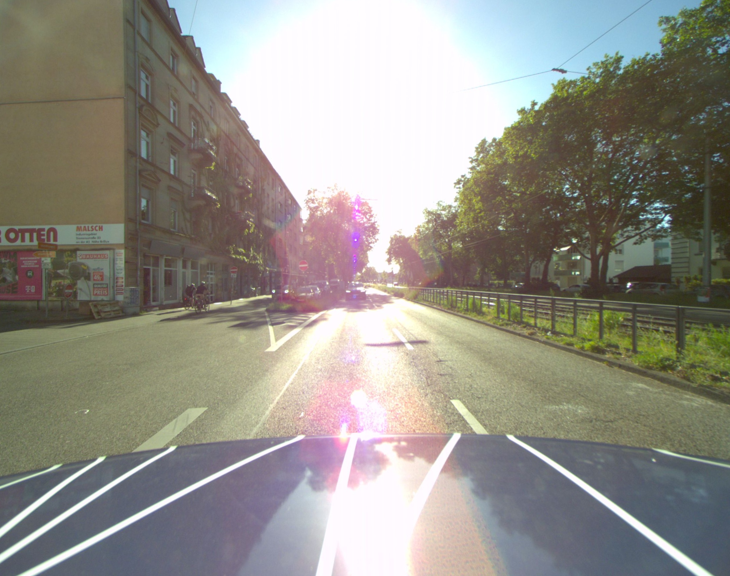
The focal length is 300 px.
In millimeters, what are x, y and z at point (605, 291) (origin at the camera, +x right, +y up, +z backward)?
(20166, -235, -26250)

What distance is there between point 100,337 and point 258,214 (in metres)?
28.2

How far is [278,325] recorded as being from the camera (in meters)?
12.2

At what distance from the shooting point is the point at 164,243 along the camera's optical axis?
57.8 ft

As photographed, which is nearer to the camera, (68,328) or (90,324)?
(68,328)

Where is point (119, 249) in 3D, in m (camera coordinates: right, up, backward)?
(-12.44, 1.96, -14.83)

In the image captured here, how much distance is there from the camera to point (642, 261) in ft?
182

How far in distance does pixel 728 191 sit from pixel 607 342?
81.4 ft

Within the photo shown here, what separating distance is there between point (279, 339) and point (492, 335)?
639 centimetres

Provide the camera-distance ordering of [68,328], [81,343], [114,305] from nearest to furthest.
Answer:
[81,343], [68,328], [114,305]

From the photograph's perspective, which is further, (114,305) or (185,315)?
(185,315)

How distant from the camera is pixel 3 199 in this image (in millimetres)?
15173

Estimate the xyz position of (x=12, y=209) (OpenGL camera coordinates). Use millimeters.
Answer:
(-18493, 4140, -15138)

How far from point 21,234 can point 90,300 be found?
17.7 ft

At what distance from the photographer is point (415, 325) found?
11.2 metres

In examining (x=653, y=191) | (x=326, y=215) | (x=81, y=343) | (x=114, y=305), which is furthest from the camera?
(x=326, y=215)

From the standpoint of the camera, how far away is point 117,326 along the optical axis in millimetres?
12405

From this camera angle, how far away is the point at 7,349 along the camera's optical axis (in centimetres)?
820

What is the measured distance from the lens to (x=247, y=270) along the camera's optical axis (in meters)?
31.9

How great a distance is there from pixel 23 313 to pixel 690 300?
3964 centimetres

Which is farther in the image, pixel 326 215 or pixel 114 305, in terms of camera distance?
pixel 326 215

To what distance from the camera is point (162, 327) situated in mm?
12412

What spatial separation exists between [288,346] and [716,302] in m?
25.4
